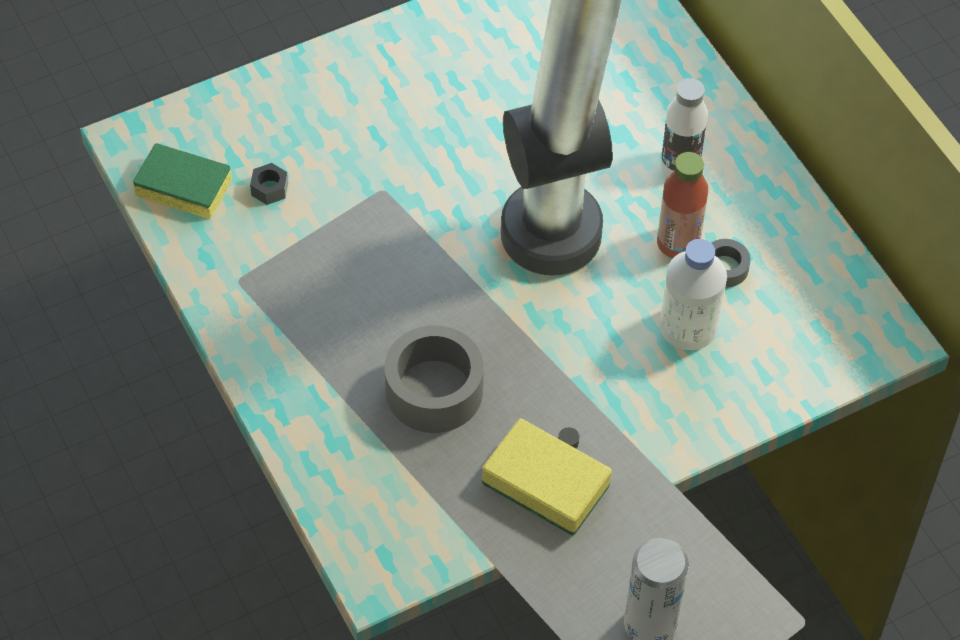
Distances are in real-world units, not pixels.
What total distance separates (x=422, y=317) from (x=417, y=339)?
7.6 cm

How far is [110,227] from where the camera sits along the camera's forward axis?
338.3cm

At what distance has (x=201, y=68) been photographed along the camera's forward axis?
3555 millimetres

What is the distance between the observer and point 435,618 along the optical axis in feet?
9.956

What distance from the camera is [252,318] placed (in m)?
2.468

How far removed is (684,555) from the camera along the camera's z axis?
2163 mm

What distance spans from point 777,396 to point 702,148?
12.13 inches

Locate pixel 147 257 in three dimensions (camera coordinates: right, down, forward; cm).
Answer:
(-36.6, -6.9, 253.3)

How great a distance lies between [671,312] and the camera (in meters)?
2.412

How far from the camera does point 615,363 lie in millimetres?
2441

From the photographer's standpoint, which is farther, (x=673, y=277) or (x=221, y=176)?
(x=221, y=176)

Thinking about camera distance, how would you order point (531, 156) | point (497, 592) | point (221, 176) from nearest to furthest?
1. point (531, 156)
2. point (221, 176)
3. point (497, 592)

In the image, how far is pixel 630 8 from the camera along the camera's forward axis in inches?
107.08

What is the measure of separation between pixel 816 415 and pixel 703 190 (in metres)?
0.265

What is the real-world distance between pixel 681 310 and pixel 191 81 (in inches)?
53.73

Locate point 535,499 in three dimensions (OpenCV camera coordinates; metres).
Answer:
(0.056, 0.180, 2.312)

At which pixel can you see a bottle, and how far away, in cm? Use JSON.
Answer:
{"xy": [693, 297], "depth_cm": 237.1}

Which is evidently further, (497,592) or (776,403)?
(497,592)

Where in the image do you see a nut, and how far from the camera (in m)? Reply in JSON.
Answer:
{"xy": [272, 191], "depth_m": 2.537}
